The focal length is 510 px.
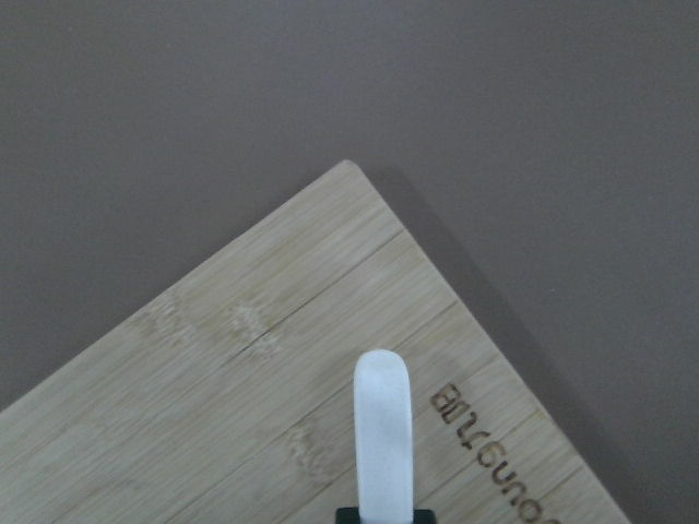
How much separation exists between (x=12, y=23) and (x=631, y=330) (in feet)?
0.904

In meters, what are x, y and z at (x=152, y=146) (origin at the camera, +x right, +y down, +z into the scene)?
(-0.078, -0.047, 0.201)

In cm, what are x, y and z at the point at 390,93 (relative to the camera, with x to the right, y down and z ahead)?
(1.6, -6.8, 20.1)

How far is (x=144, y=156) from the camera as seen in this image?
201 millimetres

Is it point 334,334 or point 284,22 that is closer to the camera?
point 334,334

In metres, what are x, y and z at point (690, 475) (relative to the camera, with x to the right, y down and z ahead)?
(0.122, 0.075, 0.180)

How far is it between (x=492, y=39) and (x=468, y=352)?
0.124 meters

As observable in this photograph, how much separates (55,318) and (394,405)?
0.438 feet

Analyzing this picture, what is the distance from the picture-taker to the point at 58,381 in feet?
0.574

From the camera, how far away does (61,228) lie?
7.78 inches

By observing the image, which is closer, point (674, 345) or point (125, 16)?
point (674, 345)

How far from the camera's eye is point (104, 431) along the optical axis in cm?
17.2

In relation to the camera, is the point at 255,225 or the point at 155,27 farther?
the point at 155,27

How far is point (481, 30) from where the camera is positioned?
0.667 feet

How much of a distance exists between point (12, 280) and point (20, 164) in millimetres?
46

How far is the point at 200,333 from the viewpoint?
0.176 meters

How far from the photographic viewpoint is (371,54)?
0.203m

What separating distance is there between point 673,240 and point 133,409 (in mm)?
205

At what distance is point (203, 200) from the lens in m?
0.198

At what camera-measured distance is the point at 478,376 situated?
172 millimetres

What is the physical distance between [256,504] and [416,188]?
12.6 centimetres
